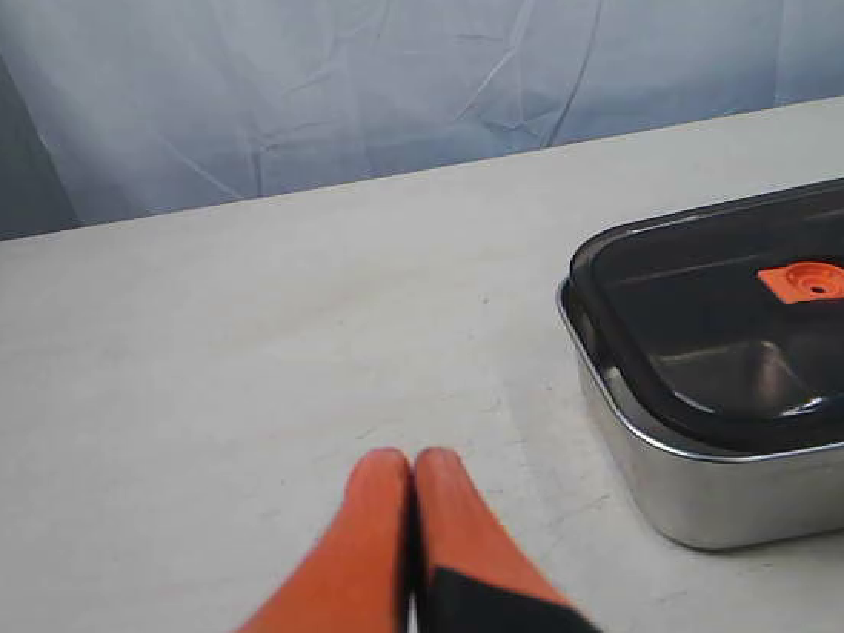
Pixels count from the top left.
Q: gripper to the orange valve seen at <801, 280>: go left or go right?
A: Right for the orange valve seen at <801, 280>.
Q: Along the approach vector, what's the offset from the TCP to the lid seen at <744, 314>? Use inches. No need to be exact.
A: Still 7 in.
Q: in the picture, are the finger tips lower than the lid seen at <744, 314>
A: Yes.
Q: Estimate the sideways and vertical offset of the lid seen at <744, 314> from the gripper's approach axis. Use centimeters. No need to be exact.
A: Move 14 cm to the right and 4 cm down.
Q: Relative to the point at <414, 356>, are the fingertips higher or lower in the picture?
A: In the picture, the fingertips appear lower than the point at <414, 356>.
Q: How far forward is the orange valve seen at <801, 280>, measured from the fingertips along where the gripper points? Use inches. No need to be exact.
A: 8 in ahead.
